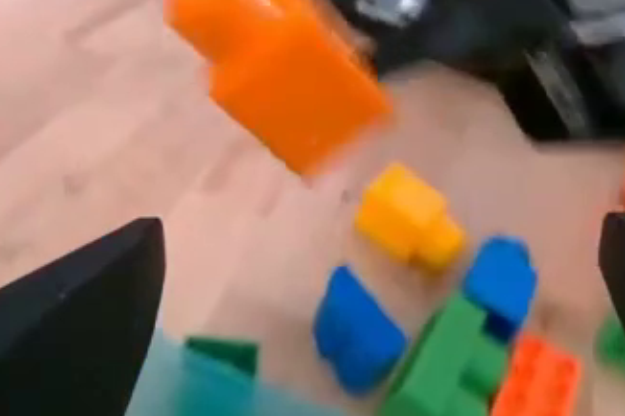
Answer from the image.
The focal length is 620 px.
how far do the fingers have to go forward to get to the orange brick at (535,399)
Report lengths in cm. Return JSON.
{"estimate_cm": 12.0}
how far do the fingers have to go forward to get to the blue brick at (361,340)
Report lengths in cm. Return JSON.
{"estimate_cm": 12.1}
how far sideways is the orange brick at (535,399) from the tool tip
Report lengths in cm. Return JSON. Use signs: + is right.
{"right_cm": 8.4}
